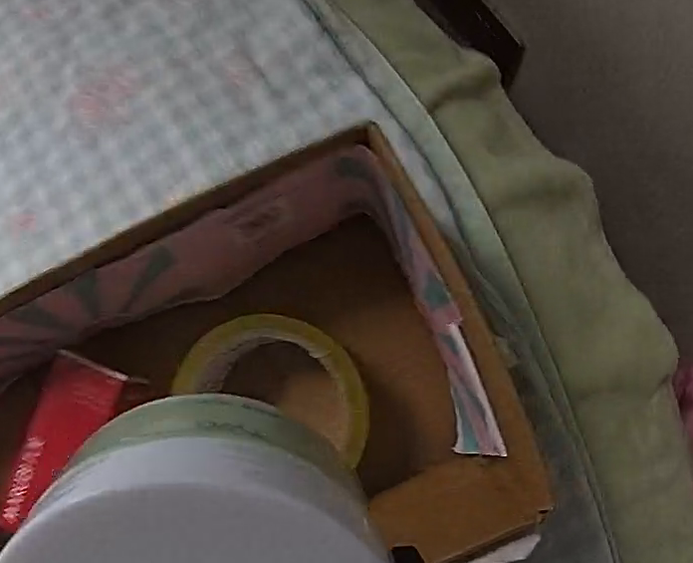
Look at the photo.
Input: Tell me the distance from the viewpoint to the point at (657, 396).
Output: The depth is 327 mm.
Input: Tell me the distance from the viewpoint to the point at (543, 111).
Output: The depth is 576 mm.
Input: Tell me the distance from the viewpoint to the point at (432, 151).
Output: The depth is 336 mm.
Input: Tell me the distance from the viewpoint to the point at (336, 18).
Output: The depth is 358 mm.
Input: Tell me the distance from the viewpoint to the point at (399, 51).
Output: The depth is 365 mm.
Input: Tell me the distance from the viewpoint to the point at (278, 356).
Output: The depth is 318 mm.
